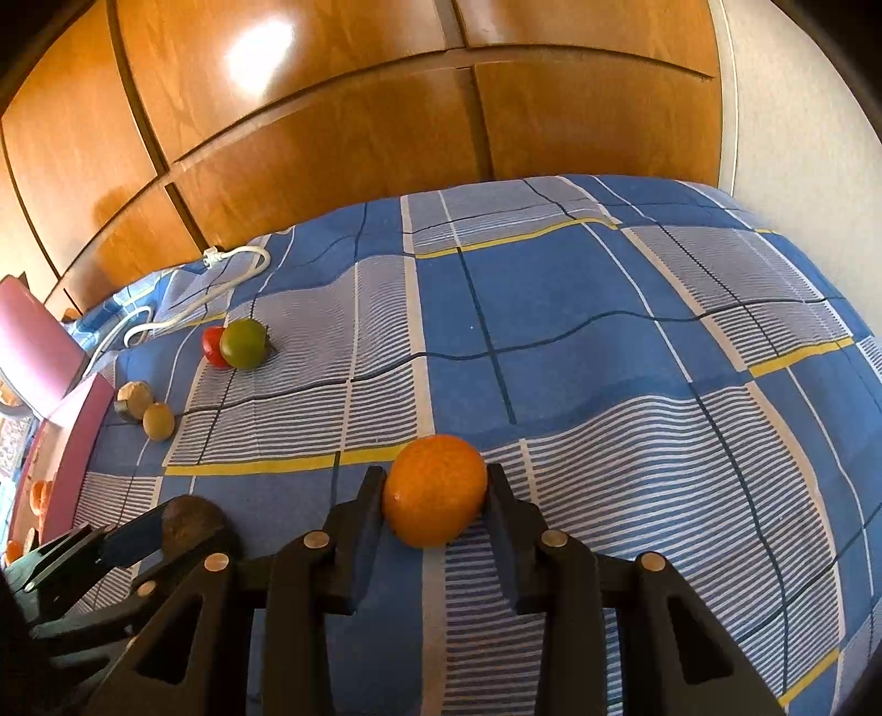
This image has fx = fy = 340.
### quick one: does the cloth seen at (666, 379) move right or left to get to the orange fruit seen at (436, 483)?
left

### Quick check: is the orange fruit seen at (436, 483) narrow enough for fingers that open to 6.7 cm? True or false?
true

